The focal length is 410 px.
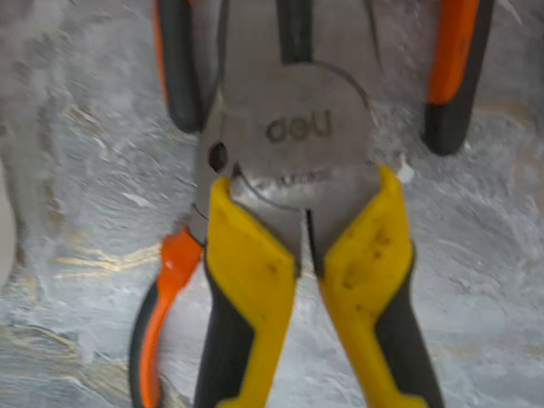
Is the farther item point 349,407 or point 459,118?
point 349,407

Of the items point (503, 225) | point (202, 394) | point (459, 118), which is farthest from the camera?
point (503, 225)

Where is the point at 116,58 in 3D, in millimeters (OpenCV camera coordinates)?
(-65, -56, 164)

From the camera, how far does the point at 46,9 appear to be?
159mm

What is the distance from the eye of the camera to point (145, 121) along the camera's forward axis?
0.551 ft

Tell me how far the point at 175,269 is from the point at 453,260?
11.5 cm

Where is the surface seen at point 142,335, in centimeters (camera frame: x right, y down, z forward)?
(-5.5, 5.1, 16.5)

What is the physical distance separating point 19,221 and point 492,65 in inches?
8.14

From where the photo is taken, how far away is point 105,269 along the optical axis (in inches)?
7.04

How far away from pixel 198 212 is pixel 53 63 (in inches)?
3.36

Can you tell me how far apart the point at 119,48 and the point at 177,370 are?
136 mm

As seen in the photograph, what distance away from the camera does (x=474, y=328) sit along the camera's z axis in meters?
0.186

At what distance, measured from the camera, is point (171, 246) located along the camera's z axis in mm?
158

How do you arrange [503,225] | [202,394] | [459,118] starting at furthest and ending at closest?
[503,225] > [459,118] > [202,394]

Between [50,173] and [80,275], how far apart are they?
0.148 ft

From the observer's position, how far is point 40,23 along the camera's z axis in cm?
16.0

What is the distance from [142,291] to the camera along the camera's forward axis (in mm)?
181

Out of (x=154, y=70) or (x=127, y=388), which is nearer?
(x=154, y=70)

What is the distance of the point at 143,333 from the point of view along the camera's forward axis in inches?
6.49

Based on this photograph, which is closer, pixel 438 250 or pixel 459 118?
pixel 459 118

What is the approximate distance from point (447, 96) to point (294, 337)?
110 mm

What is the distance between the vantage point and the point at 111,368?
0.187 meters

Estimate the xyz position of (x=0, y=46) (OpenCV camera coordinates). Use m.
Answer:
(-0.115, -0.062, 0.161)
